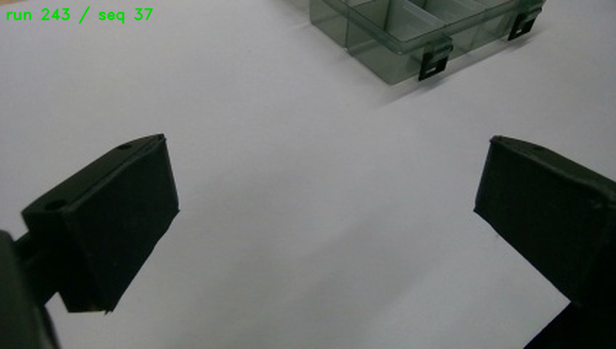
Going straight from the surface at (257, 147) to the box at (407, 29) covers 17.4 cm.
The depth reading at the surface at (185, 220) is 18.4 cm.
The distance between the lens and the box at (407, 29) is 27.7 cm.
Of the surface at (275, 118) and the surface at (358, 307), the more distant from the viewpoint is the surface at (275, 118).
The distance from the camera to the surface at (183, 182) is 20.0 cm.
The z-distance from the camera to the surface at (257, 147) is 21.9 cm.
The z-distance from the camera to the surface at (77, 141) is 21.8 cm.
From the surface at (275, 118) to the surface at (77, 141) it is 13.9 cm.
